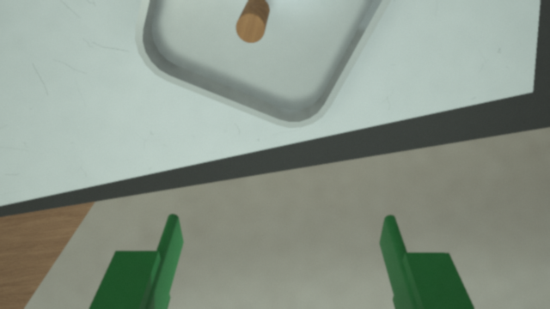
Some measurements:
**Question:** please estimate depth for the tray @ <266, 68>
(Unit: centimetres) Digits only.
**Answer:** 36.7

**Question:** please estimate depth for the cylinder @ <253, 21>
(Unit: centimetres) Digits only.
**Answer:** 28.7

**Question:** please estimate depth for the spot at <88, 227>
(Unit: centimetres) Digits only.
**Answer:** 101.7

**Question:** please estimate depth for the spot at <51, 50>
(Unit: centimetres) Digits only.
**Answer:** 37.2

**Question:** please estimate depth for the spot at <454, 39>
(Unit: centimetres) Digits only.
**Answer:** 34.6

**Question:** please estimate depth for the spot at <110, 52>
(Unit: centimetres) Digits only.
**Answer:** 37.0

